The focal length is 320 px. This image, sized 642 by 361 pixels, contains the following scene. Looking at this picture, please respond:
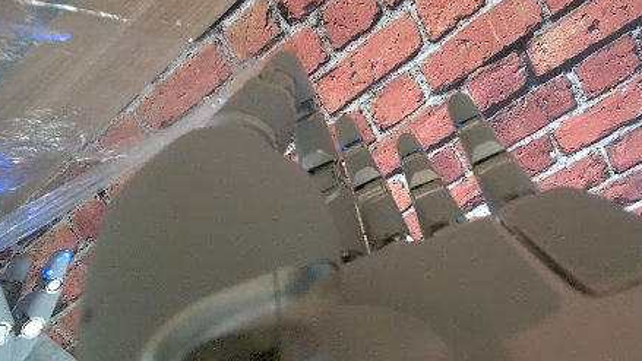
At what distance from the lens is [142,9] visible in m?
0.34

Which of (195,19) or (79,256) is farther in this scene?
(79,256)

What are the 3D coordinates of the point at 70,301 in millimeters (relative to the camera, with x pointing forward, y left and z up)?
(747, 525, -234)

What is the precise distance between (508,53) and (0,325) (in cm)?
62.2

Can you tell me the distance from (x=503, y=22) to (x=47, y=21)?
1.727ft

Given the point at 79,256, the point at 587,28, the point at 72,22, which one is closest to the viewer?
the point at 72,22

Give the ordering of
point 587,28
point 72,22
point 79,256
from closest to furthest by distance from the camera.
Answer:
point 72,22 → point 587,28 → point 79,256

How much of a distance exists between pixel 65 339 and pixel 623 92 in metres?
1.17

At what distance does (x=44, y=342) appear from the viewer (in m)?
0.86

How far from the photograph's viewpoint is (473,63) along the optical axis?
1.558 ft

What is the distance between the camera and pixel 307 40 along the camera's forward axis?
0.50m

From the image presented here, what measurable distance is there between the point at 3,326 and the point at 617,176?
788mm

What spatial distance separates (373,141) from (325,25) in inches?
7.21

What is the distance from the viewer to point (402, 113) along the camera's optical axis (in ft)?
1.69

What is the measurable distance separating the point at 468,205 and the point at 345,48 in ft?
1.07

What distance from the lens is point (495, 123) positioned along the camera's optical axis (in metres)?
0.50

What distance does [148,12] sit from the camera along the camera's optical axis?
357mm

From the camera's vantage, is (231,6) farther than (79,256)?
No

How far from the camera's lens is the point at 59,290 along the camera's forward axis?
1.015ft

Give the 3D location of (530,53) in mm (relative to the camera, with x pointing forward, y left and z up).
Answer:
(459, -317, 177)

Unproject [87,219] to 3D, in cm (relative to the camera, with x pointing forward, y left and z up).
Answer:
(67.0, 44.7, -6.8)

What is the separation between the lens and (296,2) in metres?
0.48

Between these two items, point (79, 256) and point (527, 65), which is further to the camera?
point (79, 256)
